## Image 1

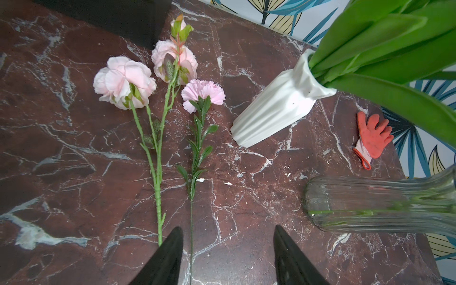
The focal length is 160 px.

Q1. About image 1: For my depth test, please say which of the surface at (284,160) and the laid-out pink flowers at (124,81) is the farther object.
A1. the surface at (284,160)

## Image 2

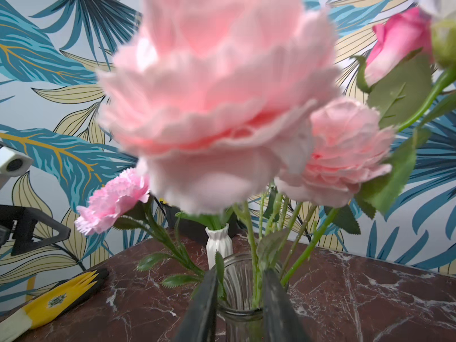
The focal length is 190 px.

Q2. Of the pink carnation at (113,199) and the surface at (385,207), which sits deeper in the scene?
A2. the pink carnation at (113,199)

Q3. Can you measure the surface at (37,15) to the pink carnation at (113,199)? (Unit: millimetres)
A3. about 830 mm

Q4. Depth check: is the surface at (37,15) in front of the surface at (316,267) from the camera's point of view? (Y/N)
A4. N

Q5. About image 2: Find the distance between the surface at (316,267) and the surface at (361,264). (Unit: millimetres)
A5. about 127 mm

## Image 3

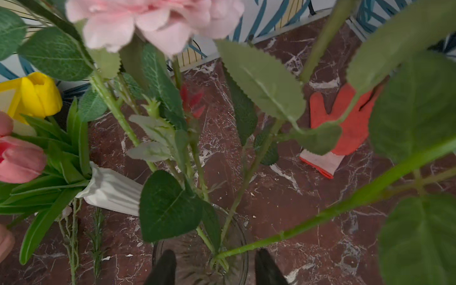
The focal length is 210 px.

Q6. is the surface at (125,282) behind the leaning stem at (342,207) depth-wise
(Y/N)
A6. Y

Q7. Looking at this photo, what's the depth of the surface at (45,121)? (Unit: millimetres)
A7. about 249 mm

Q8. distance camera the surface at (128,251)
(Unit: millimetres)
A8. about 436 mm

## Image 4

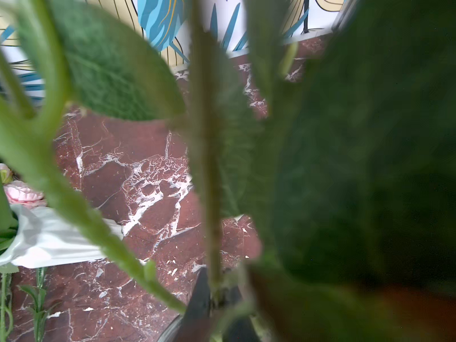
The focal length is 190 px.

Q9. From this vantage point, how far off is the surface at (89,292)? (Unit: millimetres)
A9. about 303 mm

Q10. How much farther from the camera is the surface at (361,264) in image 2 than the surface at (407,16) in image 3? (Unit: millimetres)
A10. 457 mm

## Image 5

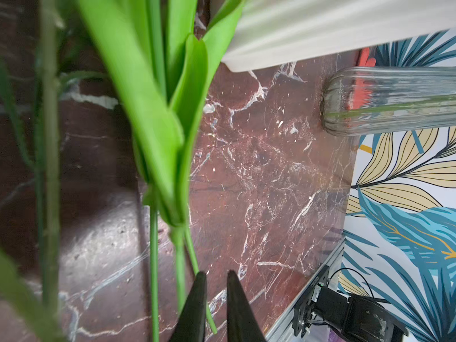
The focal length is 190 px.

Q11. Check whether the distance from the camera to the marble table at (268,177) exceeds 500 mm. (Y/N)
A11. N

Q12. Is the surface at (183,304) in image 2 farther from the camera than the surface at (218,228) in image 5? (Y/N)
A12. Y

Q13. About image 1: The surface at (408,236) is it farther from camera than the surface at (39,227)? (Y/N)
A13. Y

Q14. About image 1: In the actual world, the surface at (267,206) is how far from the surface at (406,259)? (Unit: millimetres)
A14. about 446 mm

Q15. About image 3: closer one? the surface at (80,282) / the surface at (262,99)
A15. the surface at (262,99)

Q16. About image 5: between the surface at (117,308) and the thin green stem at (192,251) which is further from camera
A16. the thin green stem at (192,251)

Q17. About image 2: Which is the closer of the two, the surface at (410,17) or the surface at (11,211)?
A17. the surface at (410,17)

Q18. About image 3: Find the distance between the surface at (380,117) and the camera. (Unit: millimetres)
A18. about 101 mm

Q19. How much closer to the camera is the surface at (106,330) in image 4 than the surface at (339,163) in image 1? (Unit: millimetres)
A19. 133 mm

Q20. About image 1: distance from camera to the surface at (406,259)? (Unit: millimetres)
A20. about 418 mm

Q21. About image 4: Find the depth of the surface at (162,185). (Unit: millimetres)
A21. about 365 mm

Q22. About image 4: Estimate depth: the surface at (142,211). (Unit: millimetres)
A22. about 348 mm

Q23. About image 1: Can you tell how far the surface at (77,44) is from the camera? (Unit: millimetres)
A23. about 255 mm

